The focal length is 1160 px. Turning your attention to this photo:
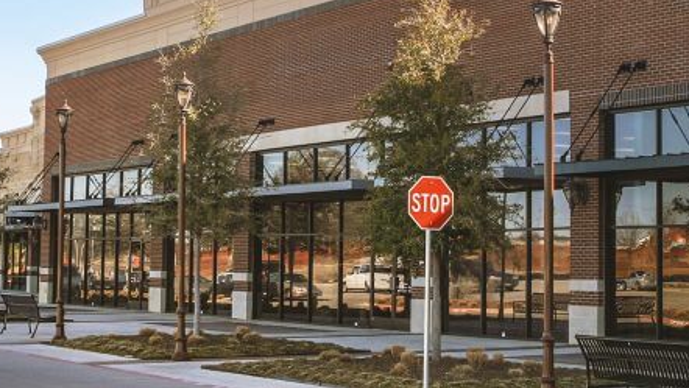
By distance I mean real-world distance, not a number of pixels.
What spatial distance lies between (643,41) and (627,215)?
3.69 m

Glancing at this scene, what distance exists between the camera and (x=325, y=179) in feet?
106

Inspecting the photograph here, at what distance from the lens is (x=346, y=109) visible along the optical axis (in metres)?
31.6

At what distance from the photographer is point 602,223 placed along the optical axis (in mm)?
24908

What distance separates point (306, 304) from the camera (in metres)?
33.4

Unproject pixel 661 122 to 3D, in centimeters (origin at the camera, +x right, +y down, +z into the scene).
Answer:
(649, -147, 2392)

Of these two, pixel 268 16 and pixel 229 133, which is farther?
pixel 268 16

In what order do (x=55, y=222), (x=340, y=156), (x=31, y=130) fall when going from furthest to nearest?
(x=31, y=130) > (x=55, y=222) > (x=340, y=156)

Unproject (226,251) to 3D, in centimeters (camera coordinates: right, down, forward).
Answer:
(-373, 183, 3679)

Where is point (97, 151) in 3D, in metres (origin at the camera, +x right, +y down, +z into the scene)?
(-9.29, -1.58, 43.47)

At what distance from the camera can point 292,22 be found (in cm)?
3413

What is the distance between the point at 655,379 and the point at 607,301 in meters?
11.5

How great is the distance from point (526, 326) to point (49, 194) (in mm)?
26165

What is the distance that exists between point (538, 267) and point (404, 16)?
766 cm

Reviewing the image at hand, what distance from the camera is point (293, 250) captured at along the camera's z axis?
111 feet

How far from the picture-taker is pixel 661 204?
24.2 meters

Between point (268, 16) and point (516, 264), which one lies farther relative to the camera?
point (268, 16)

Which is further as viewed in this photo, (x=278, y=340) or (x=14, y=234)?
(x=14, y=234)

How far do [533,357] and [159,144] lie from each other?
9353mm

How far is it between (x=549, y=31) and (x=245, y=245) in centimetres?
2136

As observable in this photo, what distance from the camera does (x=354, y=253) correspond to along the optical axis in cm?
3163

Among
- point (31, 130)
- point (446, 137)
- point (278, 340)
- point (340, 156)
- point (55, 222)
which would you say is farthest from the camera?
point (31, 130)

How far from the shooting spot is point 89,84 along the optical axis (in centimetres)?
4424
